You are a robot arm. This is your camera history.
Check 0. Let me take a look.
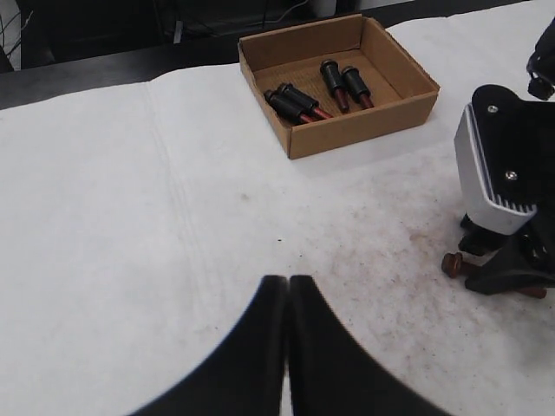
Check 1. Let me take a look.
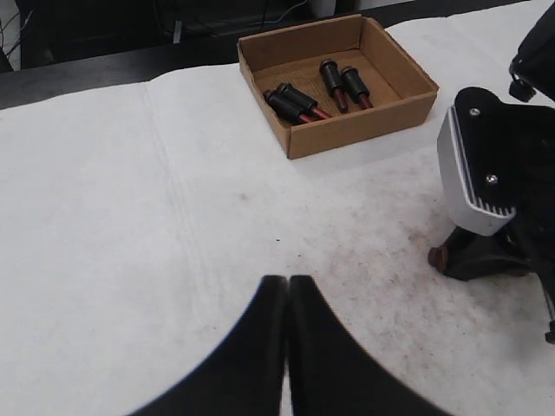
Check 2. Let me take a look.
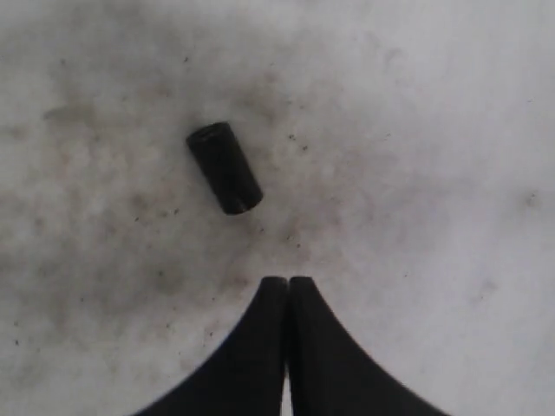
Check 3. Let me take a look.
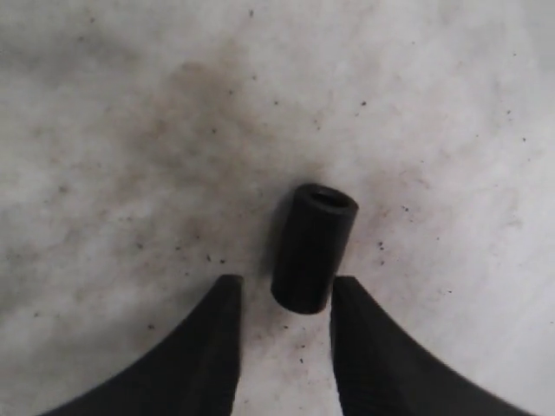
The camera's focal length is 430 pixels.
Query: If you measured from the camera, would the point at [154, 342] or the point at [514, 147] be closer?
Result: point at [154, 342]
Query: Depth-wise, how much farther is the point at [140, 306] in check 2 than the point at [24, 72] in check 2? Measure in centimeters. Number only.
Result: 3
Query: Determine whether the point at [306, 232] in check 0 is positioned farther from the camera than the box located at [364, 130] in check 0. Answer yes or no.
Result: No
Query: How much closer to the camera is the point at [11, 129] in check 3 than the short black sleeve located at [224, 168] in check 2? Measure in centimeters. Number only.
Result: 8
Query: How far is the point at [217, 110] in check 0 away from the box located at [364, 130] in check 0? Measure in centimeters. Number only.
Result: 15
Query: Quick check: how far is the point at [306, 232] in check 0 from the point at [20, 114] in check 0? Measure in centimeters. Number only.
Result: 31
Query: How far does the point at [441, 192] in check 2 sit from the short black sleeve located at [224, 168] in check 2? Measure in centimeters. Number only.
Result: 14
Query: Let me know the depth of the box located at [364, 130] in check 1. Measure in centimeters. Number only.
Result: 41
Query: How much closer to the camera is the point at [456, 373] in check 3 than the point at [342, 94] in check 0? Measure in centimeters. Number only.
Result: 37
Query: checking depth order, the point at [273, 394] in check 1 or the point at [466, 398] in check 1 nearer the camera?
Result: point at [273, 394] in check 1
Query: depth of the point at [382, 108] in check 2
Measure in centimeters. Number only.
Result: 21
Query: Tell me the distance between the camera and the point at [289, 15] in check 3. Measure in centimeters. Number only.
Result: 10
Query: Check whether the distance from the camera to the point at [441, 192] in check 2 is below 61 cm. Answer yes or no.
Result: Yes
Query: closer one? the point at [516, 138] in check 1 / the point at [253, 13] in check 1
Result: point at [516, 138] in check 1
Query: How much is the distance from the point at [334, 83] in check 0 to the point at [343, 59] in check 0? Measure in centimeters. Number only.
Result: 7
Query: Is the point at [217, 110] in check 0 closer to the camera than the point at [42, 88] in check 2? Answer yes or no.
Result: No
